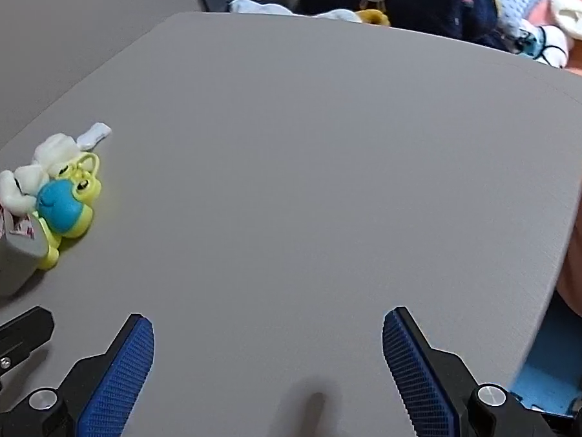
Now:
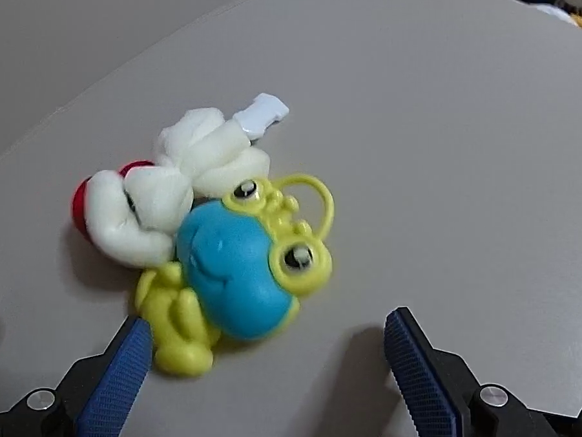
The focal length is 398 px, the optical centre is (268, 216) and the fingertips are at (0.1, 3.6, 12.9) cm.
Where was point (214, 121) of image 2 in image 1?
[58, 138]
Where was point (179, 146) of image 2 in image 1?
[41, 153]
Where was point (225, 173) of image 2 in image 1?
[64, 166]
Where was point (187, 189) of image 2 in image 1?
[43, 173]
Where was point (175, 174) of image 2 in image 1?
[38, 167]
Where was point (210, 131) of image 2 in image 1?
[56, 143]
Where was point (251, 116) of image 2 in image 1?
[87, 136]
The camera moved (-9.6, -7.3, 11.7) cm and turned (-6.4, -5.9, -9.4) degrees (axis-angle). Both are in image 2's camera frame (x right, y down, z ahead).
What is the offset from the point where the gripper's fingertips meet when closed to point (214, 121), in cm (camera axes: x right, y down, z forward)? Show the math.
In image 1: (58, 138)
Lens distortion: too large to triangulate
Depth by eye ≈ 15.7 cm
Right of the camera ≈ -2.2 cm
Down from the camera ≈ -3.9 cm
Offset = (right, down, depth) - fingertips = (-2.2, -3.9, 15.7) - (0.1, 3.6, 12.9) = (-2.3, -7.5, 2.8) cm
Is that point where the fingertips would close? no
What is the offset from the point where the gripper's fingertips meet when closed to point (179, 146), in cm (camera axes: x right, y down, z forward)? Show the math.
In image 1: (41, 153)
Lens distortion: too large to triangulate
Depth by eye ≈ 14.8 cm
Right of the camera = (x - centre x) * depth / focal length = (179 - 268) * 14.8 / 398 = -3.3 cm
Down from the camera = (y - centre y) * depth / focal length = (146 - 216) * 14.8 / 398 = -2.6 cm
Offset = (right, down, depth) - fingertips = (-3.3, -2.6, 14.8) - (0.1, 3.6, 12.9) = (-3.4, -6.2, 1.9) cm
Is that point where the fingertips would close? no
